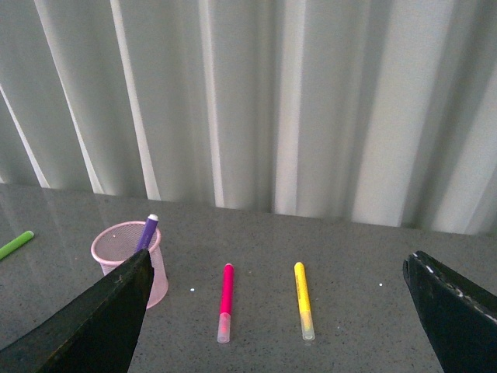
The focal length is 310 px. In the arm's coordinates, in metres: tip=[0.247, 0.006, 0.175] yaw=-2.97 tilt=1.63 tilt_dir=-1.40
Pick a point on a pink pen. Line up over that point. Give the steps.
Pink pen: pixel (226, 311)
Going straight down, the gripper lands: below the picture
Offset right in the picture ≈ -0.047 m
Offset up in the picture ≈ 0.225 m
Picture right, in the arm's axes = (cos(yaw), sin(yaw)) = (cos(-2.97), sin(-2.97)) = (-0.985, -0.171)
Picture up, in the arm's axes = (-sin(yaw), cos(yaw)) = (0.171, -0.985)
Move = offset right × picture right + offset up × picture up = -0.047 × (-0.985, -0.171) + 0.225 × (0.171, -0.985) = (0.085, -0.214) m
Target = tip + move = (0.247, 0.006) + (0.085, -0.214) = (0.332, -0.208) m
Distance to move = √(0.085² + (-0.214)²) = 0.230 m
Lined up before the move (within 0.02 m)? 0.230 ≥ 0.02, so no
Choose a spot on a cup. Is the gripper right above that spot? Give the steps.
Cup: pixel (117, 237)
Going straight down, the gripper lands: below the picture
Offset right in the picture ≈ -0.202 m
Offset up in the picture ≈ 0.282 m
Picture right, in the arm's axes = (cos(yaw), sin(yaw)) = (cos(-2.97), sin(-2.97)) = (-0.985, -0.171)
Picture up, in the arm's axes = (-sin(yaw), cos(yaw)) = (0.171, -0.985)
Move = offset right × picture right + offset up × picture up = -0.202 × (-0.985, -0.171) + 0.282 × (0.171, -0.985) = (0.247, -0.243) m
Target = tip + move = (0.247, 0.006) + (0.247, -0.243) = (0.494, -0.237) m
Distance to move = √(0.247² + (-0.243)²) = 0.346 m
Lined up (within 0.02 m)? 0.346 ≥ 0.02, so no
